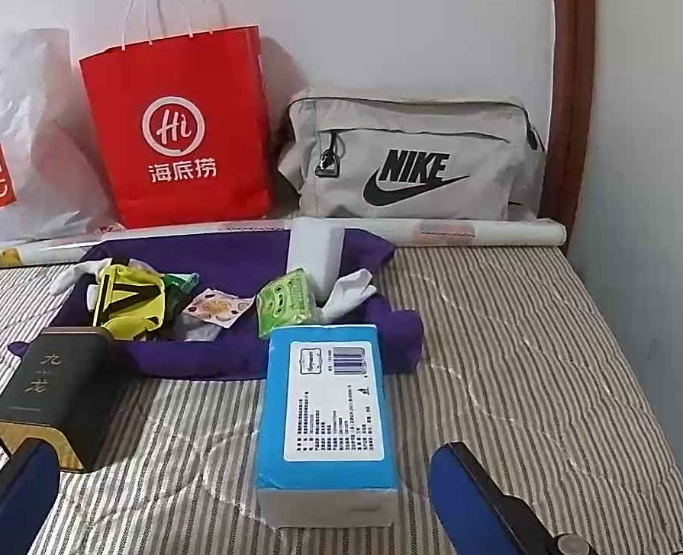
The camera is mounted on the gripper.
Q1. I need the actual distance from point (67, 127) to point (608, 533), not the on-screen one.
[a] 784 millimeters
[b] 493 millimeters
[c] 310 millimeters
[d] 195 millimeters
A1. a

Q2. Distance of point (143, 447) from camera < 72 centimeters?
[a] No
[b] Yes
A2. b

